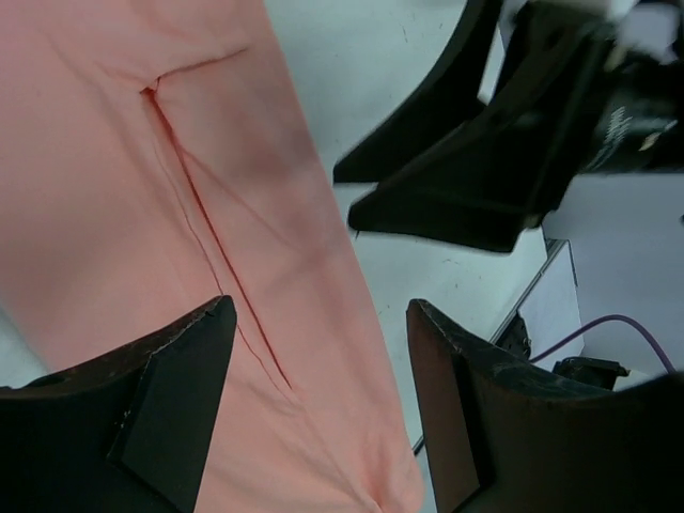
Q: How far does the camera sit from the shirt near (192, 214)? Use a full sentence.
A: The shirt near (192, 214) sits 26.6 centimetres from the camera.
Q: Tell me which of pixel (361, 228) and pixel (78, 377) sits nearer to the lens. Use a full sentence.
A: Out of pixel (361, 228) and pixel (78, 377), closest to the camera is pixel (78, 377).
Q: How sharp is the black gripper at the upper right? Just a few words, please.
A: Somewhat blurry.
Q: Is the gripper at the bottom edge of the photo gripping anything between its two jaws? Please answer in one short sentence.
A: No, its jaws are open and nothing is gripped between them.
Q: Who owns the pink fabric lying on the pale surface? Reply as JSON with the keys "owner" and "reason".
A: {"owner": null, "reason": "The photo doesn't show who owns the fabric, so I can't tell."}
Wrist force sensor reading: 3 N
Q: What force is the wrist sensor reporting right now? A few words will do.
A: 3 N
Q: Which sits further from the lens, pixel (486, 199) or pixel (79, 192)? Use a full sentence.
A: Of pixel (79, 192) and pixel (486, 199), the more distant from the viewpoint is pixel (79, 192).
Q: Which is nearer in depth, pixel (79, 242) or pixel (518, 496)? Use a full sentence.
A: For pixel (79, 242) versus pixel (518, 496), closer to the camera is pixel (518, 496).
